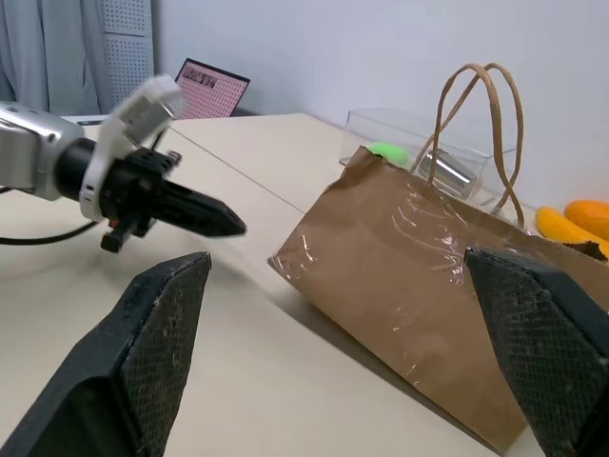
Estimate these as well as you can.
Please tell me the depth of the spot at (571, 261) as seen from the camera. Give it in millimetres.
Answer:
Its depth is about 210mm.
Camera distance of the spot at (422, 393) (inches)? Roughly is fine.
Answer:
10in.
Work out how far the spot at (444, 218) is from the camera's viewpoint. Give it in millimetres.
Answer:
Looks like 267mm.
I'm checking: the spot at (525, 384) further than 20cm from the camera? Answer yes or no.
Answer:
No
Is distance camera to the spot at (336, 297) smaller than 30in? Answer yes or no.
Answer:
Yes
